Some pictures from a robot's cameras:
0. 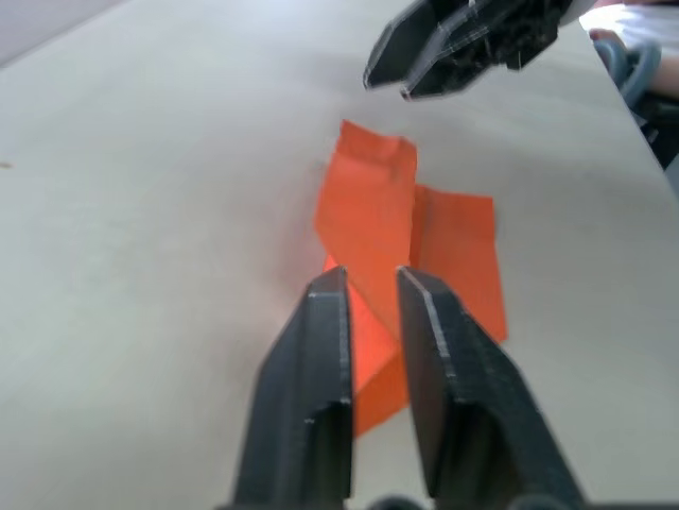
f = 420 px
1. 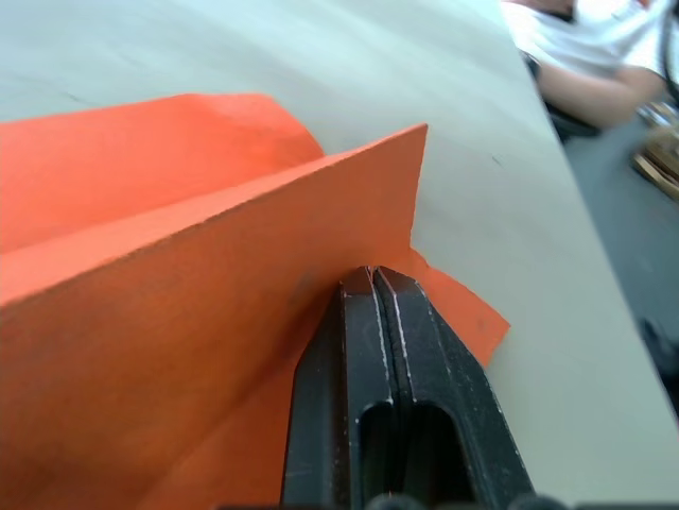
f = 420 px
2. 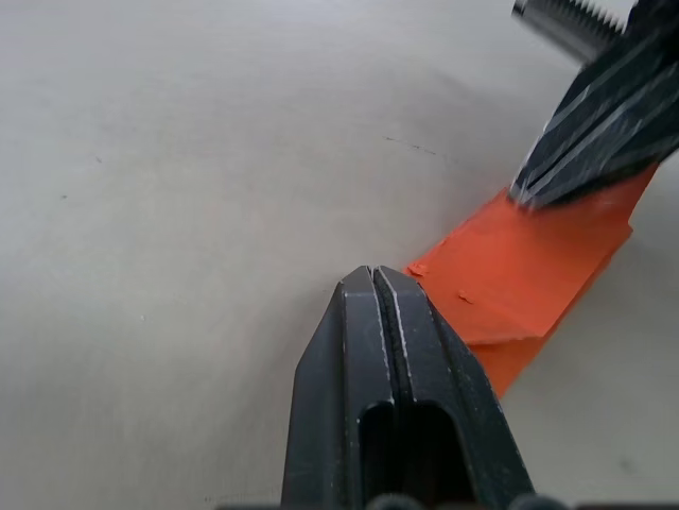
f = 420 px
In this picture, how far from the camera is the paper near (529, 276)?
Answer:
108 mm.
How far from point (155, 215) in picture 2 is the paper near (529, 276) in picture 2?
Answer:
102 mm.
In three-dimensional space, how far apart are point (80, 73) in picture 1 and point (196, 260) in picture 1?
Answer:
107 mm.
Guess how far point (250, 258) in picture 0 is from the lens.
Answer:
182 mm.
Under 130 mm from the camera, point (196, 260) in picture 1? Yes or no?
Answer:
Yes.
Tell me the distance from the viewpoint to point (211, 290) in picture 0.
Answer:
169 mm.
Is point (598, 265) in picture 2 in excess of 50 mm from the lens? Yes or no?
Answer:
Yes.
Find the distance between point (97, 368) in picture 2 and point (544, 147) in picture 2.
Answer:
127 mm.
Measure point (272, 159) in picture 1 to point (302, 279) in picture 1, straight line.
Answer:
57 mm.
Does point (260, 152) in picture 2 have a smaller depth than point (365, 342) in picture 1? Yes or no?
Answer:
No.
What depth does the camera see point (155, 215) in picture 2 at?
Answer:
115 mm.
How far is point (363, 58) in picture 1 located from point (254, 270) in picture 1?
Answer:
181 mm.
